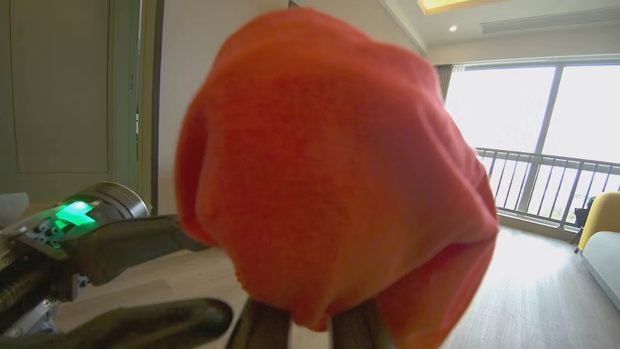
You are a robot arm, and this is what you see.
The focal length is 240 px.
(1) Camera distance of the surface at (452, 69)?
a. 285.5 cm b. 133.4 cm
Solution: a. 285.5 cm
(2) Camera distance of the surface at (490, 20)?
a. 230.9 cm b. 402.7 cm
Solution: a. 230.9 cm
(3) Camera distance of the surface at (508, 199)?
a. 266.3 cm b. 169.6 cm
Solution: a. 266.3 cm
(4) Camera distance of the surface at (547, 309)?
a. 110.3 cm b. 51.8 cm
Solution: a. 110.3 cm
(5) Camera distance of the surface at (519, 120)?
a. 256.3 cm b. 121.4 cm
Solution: a. 256.3 cm
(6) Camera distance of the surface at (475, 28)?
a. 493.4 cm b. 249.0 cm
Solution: b. 249.0 cm
